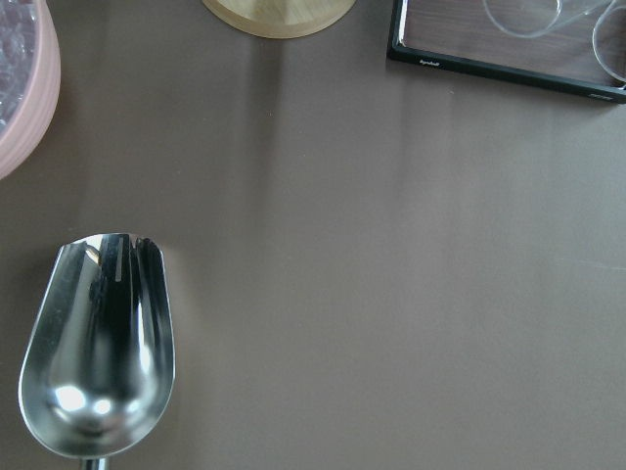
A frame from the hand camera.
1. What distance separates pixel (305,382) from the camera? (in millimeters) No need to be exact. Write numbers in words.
three hundred forty-five millimetres
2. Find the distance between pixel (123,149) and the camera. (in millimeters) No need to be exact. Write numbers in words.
three hundred forty millimetres
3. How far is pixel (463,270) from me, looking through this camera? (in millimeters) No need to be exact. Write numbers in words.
three hundred sixty-two millimetres
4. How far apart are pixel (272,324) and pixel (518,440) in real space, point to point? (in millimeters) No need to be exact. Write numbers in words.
two hundred seventeen millimetres
